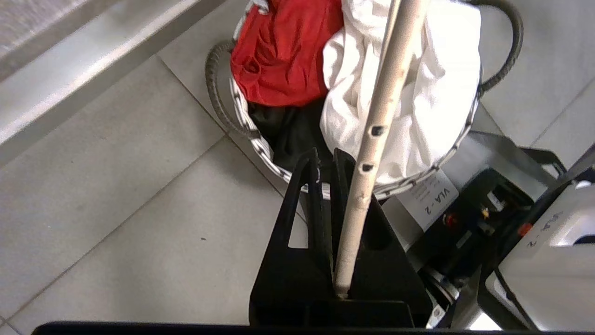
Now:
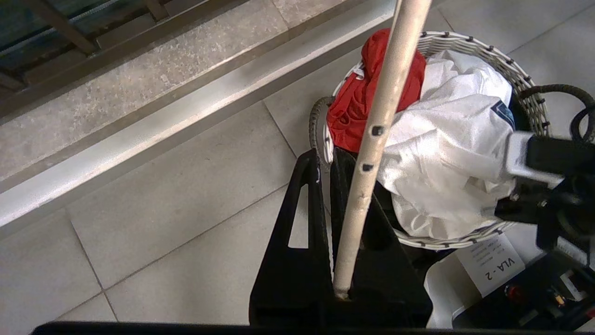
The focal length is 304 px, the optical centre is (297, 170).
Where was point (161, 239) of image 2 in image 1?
[67, 245]
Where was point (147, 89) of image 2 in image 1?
out of view
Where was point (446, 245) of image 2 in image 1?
[387, 193]
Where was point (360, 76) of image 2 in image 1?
[264, 8]
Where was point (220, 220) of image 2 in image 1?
[137, 206]
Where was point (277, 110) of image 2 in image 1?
[178, 65]
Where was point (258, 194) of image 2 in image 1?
[177, 168]
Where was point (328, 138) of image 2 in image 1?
[238, 94]
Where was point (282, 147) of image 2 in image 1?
[194, 108]
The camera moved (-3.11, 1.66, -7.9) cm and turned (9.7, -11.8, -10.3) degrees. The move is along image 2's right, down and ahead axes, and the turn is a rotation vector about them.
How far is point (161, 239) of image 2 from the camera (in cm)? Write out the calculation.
Match in image 1: (67, 245)
Lens distortion: small
With the camera's turn undone = (67, 245) rotated by (-9.7, 11.8, 10.3) degrees = (133, 254)
Disparity in x = 133 − 161 = -28 px
Pixels from centre = 133 − 297 = -164 px
Depth = (focal length × move right − pixels from centre × move ahead) ÷ disparity = (304 × (-3.11) − (-164) × (-7.9)) ÷ (-28) = (-945.44 − 1295.6) ÷ (-28) = -2241.04 ÷ (-28) = 80.0 cm
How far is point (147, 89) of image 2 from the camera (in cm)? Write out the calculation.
Match in image 1: out of view, so can't triangulate
Depth by eye ≈ 55.5 cm
